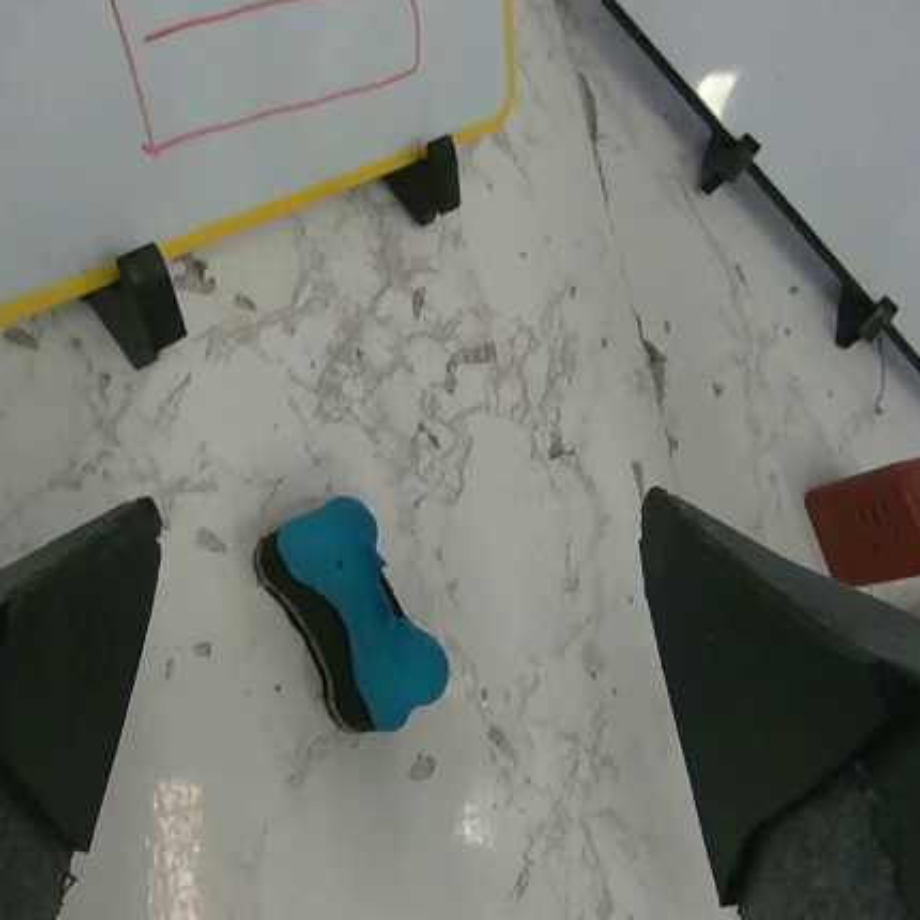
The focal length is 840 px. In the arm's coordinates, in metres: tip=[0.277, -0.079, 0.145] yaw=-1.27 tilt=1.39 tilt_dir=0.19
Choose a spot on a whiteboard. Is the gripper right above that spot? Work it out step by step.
Whiteboard: at (5, 90)
Where the gripper would land: (169, 649)
Gap right in the image ≈ -0.080 m
Gap up in the image ≈ 0.122 m
Image right, in the arm's axes = (cos(yaw), sin(yaw)) = (cos(-1.27), sin(-1.27)) = (0.296, -0.955)
Image up, in the arm's axes = (-sin(yaw), cos(yaw)) = (0.955, 0.296)
Move = gap right × image right + gap up × image up = -0.080 × (0.296, -0.955) + 0.122 × (0.955, 0.296) = (0.093, 0.113) m
New position = tip + move = (0.277, -0.079) + (0.093, 0.113) = (0.370, 0.034) m
Distance to move = √(0.093² + 0.113²) = 0.146 m
Lined up (within 0.02 m)? 0.146 ≥ 0.02, so no
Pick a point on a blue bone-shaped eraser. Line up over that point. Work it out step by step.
Blue bone-shaped eraser: at (381, 664)
Where the gripper would land: (169, 649)
Gap right in the image ≈ 0.061 m
Gap up in the image ≈ -0.002 m
Image right, in the arm's axes = (cos(yaw), sin(yaw)) = (cos(-1.27), sin(-1.27)) = (0.296, -0.955)
Image up, in the arm's axes = (-sin(yaw), cos(yaw)) = (0.955, 0.296)
Move = gap right × image right + gap up × image up = 0.061 × (0.296, -0.955) + (-0.002) × (0.955, 0.296) = (0.016, -0.059) m
New position = tip + move = (0.277, -0.079) + (0.016, -0.059) = (0.293, -0.138) m
Distance to move = √(0.016² + (-0.059)²) = 0.061 m
Lined up before the move (within 0.02 m)? 0.061 ≥ 0.02, so no
